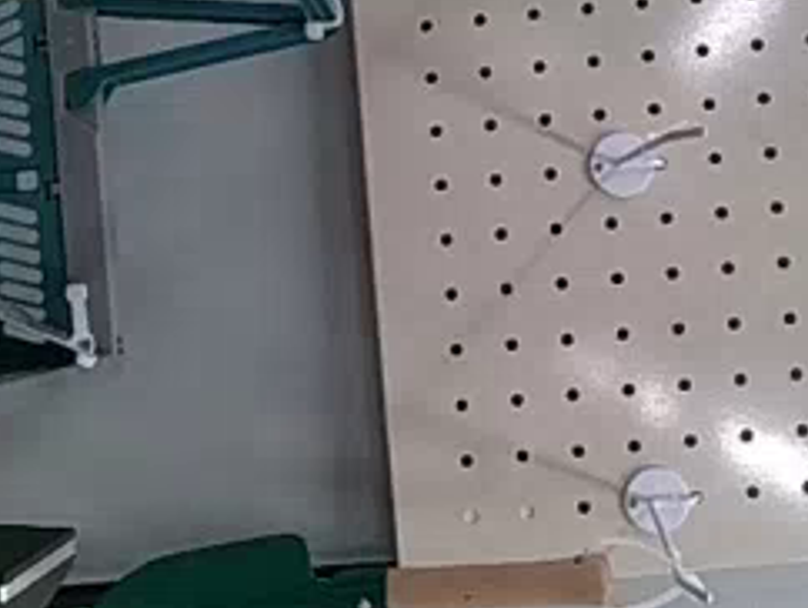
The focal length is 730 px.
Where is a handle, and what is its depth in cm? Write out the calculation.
Position in the image: (562, 582)
Endpoints: (388, 590), (608, 580)
Size in the image = √((608 - 388)² + (590 - 580)²) = 220 px
Real size ≈ 8.7 cm
Depth = focal length · real size / size in the image = 730 · 8.7 / 220 = 28.9 cm
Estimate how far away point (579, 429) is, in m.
0.375
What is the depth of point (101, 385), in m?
0.419
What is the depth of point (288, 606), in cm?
28.5
